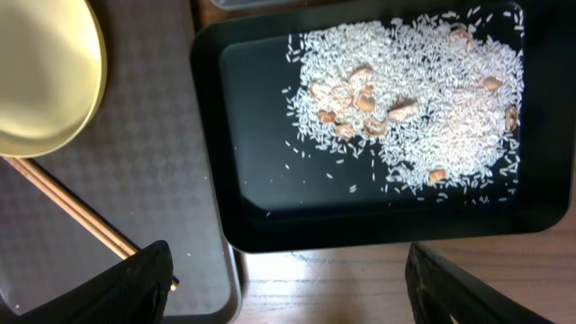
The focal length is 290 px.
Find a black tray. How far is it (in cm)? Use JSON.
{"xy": [320, 217], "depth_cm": 27.8}
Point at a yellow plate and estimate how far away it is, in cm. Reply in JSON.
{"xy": [52, 50], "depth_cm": 26.3}
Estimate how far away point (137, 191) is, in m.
0.289
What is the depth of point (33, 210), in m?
0.304
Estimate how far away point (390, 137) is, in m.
0.254
